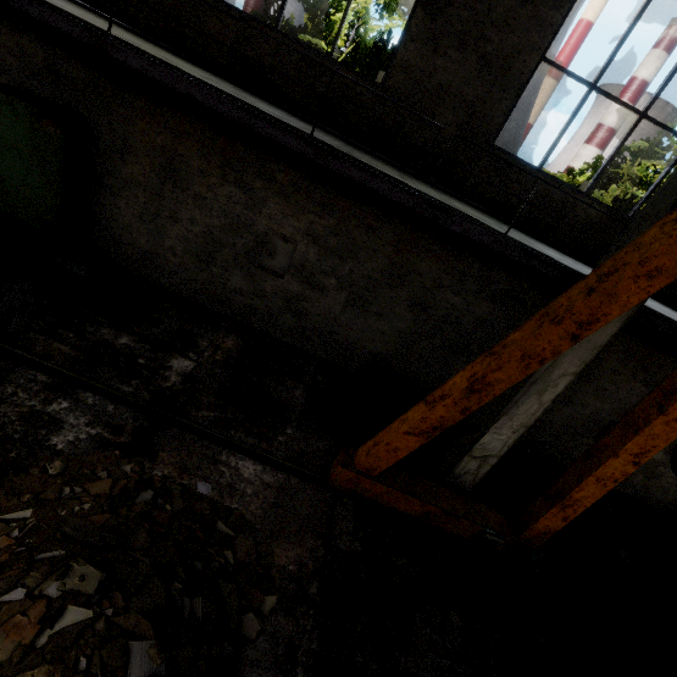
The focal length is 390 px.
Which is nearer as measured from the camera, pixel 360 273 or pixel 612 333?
pixel 612 333

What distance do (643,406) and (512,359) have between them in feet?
5.26

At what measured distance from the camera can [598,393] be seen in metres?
8.34

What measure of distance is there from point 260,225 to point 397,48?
11.8 feet

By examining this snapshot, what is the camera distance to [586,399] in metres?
8.44

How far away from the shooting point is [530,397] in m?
5.12

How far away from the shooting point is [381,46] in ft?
41.1

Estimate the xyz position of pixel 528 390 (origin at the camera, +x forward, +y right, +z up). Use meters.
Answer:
(5.08, 2.45, -0.69)

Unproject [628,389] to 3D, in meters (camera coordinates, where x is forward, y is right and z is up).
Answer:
(8.23, 6.05, -1.08)

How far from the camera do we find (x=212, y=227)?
7.59 metres

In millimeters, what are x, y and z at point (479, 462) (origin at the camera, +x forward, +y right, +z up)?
(5687, 2051, -1822)

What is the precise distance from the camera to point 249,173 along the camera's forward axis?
7.09 m

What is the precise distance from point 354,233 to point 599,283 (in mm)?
4753

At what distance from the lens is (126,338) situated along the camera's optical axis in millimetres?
6464

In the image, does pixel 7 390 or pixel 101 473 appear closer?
pixel 101 473

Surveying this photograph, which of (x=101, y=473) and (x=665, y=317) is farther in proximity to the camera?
(x=665, y=317)

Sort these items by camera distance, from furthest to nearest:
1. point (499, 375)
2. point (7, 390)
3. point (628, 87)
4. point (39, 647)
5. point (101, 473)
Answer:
point (628, 87)
point (7, 390)
point (101, 473)
point (499, 375)
point (39, 647)

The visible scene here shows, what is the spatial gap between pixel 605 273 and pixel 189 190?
22.4 ft

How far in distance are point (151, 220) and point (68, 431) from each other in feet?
15.0

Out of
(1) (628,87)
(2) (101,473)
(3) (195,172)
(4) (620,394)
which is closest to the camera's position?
(2) (101,473)

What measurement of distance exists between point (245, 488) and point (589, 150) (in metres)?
88.0

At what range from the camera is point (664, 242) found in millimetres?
2948

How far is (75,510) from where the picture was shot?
12.7ft
